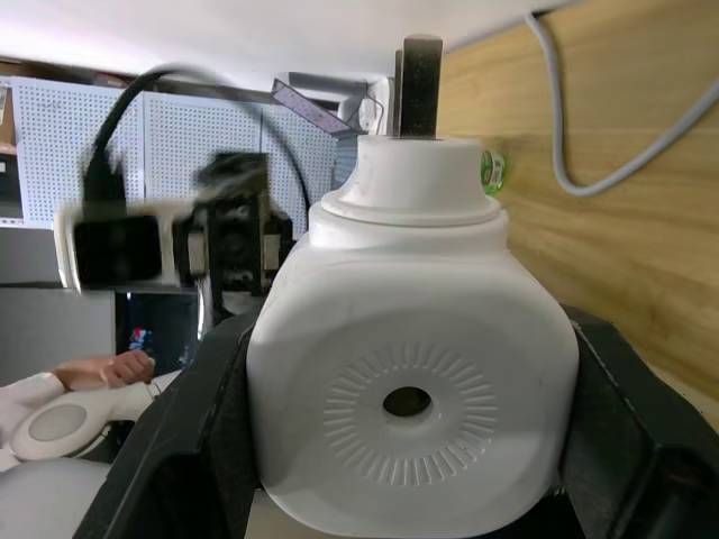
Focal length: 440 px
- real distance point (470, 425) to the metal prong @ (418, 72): 6.2 centimetres
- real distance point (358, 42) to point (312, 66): 27.4 centimetres
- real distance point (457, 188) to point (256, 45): 77.6 centimetres
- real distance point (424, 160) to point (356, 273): 2.1 centimetres
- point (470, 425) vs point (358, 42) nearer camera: Point (470, 425)
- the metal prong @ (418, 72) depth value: 7.4 centimetres
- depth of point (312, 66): 85.4 centimetres
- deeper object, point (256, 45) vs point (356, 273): Point (256, 45)
